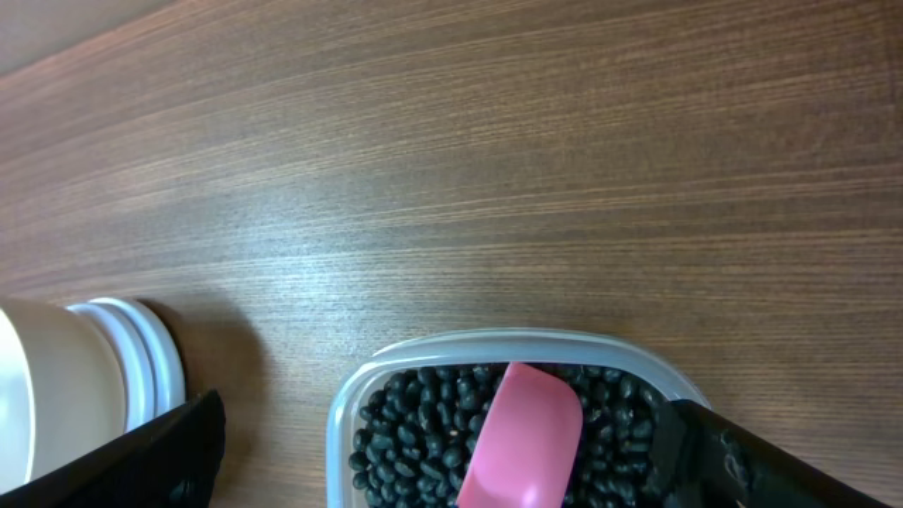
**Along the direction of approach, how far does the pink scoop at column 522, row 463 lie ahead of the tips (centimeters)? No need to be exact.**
5 cm

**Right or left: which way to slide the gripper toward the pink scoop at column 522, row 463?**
Right

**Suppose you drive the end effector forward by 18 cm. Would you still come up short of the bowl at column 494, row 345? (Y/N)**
N

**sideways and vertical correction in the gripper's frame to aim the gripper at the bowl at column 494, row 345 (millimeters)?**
19 mm to the right, 39 mm down

